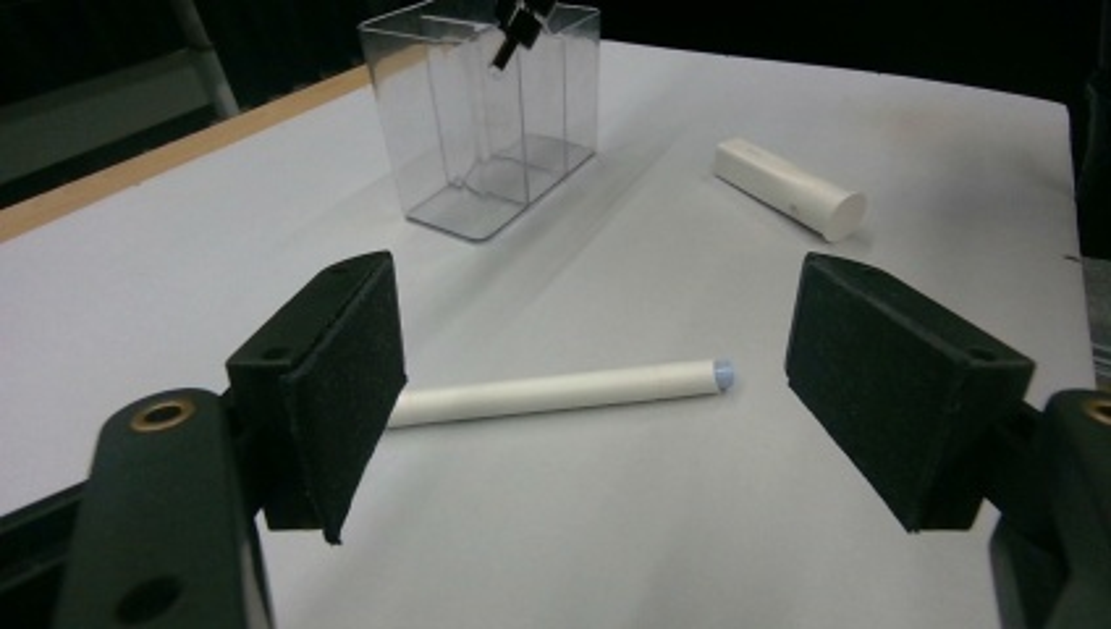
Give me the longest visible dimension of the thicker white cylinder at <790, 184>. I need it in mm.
approx. 87 mm
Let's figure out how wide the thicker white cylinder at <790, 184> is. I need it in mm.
approx. 25 mm
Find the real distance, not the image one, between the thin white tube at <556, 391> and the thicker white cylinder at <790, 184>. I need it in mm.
approx. 177 mm
